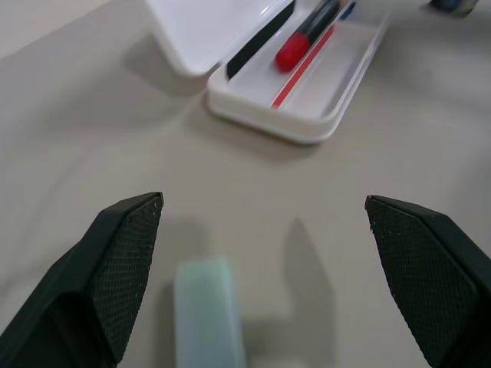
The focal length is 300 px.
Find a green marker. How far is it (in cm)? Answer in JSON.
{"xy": [207, 315], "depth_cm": 11.2}
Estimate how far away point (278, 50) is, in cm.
24.2
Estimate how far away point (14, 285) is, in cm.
13.6
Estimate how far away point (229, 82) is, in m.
0.211
